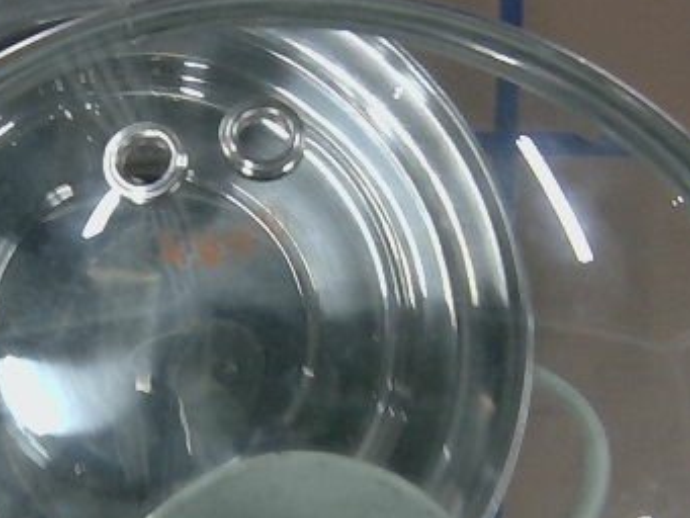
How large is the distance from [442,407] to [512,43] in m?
0.137

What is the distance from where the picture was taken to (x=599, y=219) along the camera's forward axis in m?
0.427

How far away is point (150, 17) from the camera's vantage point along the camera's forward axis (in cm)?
19.0

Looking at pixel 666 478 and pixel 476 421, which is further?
pixel 666 478

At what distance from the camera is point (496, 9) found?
42.2 cm

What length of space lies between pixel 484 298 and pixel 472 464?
5.4cm

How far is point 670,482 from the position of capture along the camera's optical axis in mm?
432

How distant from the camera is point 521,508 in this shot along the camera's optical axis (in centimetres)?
42.3

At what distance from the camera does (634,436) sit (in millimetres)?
430

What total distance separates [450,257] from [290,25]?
0.113 meters

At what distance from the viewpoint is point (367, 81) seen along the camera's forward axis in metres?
0.264

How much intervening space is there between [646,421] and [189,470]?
0.757 feet

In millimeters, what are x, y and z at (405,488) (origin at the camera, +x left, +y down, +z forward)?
(-11, 40, 163)

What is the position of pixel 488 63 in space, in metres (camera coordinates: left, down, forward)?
(-0.029, -0.040, 0.205)

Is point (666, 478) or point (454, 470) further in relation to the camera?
point (666, 478)

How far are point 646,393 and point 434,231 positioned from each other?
18.8 cm

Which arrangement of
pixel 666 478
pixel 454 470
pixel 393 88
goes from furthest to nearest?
pixel 666 478, pixel 454 470, pixel 393 88

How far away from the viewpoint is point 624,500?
43.0cm

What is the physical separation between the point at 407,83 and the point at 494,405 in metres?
0.105

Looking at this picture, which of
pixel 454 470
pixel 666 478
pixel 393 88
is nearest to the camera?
pixel 393 88

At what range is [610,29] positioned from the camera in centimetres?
42.8

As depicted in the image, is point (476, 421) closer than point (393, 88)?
No

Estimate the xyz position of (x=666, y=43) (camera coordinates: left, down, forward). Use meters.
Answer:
(-0.137, -0.091, 0.432)
